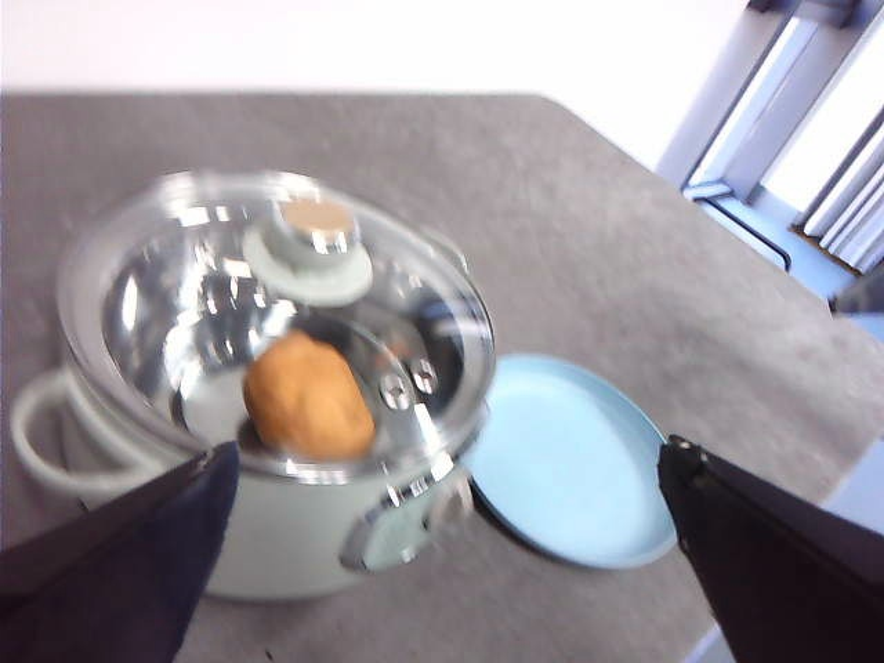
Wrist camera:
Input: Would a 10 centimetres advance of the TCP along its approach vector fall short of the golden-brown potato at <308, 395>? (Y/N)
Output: Y
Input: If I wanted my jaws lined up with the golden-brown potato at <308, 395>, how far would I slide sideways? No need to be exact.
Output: I'd say 3 inches left.
